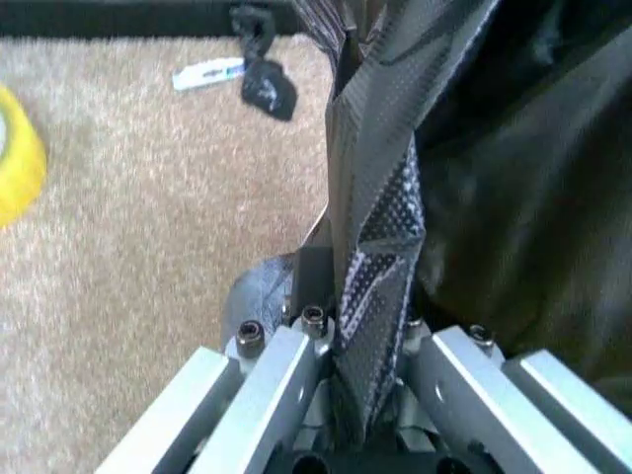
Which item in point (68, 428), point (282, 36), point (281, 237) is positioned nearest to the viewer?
point (68, 428)

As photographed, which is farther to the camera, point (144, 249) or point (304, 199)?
point (304, 199)

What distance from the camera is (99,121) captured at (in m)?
0.397

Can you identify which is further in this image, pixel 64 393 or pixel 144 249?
pixel 144 249

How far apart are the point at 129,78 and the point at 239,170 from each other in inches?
6.77

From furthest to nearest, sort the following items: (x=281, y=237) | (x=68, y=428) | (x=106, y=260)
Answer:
(x=281, y=237), (x=106, y=260), (x=68, y=428)

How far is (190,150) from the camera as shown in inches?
16.66

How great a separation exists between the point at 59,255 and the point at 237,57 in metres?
0.305

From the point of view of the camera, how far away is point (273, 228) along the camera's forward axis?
42.6cm

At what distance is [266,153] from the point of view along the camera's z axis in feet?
1.500

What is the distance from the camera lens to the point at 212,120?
1.466 ft

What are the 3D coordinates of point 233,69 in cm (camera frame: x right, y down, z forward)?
(-12.2, -19.1, 47.8)

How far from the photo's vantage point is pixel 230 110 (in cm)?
46.1

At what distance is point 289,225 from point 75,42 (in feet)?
1.093

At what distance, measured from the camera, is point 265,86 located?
1.579 feet

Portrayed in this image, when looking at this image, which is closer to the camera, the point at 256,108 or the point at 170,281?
the point at 170,281

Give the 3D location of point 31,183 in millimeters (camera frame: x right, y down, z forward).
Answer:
(-307, -46, 342)

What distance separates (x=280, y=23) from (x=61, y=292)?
1.303 ft

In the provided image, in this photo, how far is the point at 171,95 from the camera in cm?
43.7

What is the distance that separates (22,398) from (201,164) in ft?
0.840

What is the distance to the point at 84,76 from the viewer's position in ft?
1.338

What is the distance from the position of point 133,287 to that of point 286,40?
36.6cm

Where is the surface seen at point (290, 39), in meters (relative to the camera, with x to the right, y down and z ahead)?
(-0.040, -0.250, 0.530)
